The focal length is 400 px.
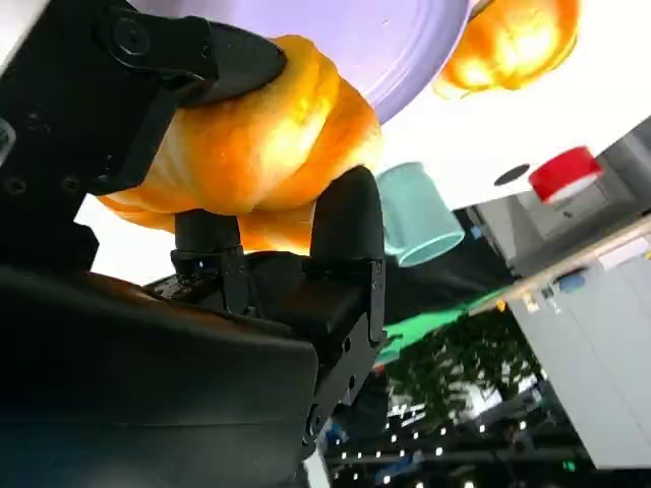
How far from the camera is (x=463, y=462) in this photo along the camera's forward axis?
419.5 centimetres

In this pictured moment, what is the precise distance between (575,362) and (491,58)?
2448 mm

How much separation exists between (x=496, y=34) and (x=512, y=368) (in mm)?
3892

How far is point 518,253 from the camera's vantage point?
2176 millimetres

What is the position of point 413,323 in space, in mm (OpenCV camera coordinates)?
(221, 191, 1008)

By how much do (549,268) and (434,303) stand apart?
115.8 cm

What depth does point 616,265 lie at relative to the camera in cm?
187.8

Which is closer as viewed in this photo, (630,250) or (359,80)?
(359,80)

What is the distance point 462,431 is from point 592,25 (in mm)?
4648

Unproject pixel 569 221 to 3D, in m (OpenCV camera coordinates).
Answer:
(1.204, -0.135, 1.959)

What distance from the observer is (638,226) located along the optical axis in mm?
1481

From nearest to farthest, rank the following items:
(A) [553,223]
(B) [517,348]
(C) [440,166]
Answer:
(C) [440,166]
(A) [553,223]
(B) [517,348]

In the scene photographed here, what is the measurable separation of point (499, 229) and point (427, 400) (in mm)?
2224

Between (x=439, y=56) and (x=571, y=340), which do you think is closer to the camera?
(x=439, y=56)

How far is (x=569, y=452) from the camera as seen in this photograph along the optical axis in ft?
12.744

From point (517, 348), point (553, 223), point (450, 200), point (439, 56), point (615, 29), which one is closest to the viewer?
point (439, 56)

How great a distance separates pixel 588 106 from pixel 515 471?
4.650 meters

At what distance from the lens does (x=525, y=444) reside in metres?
4.047

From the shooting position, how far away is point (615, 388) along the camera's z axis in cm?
203.5

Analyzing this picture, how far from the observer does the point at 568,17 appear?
25.0 centimetres

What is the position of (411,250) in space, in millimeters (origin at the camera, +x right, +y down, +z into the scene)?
(88, 2, 412)

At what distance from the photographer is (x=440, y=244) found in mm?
440

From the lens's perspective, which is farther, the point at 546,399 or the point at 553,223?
the point at 546,399
